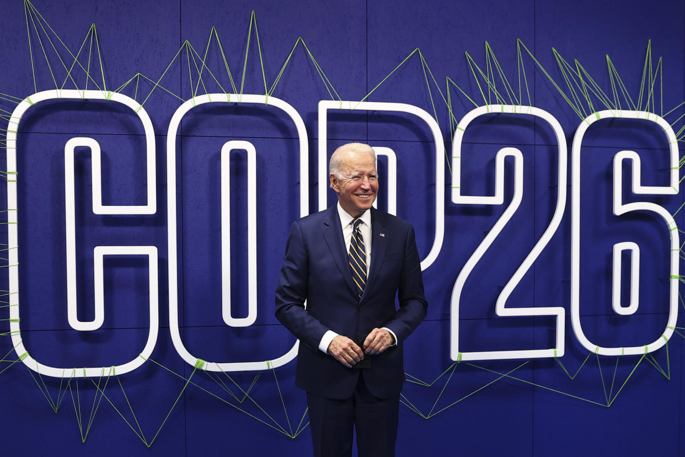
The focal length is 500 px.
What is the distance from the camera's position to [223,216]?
253cm

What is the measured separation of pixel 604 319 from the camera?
297 centimetres

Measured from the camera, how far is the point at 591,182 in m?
2.93

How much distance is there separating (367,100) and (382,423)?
170cm

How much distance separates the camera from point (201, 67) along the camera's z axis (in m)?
2.61

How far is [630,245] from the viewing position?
2.85m

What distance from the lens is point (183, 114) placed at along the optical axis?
2525mm

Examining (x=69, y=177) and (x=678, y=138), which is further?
(x=678, y=138)

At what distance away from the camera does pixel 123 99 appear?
8.12 ft

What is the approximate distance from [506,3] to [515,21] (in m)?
0.12

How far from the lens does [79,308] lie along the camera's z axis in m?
2.56

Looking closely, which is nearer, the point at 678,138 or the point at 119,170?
the point at 119,170

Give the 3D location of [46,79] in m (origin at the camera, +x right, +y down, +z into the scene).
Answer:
(-1.50, -0.76, 2.51)

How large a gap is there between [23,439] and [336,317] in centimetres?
191

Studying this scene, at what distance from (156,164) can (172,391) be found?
120cm

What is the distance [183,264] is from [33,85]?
1170 mm

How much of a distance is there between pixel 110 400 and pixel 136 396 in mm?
131

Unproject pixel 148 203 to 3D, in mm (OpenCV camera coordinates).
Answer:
(-971, -125, 2475)

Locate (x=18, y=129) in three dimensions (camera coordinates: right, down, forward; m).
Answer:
(-1.63, -0.50, 2.49)

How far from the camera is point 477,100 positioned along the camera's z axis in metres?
2.84

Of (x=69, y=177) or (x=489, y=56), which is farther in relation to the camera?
(x=489, y=56)
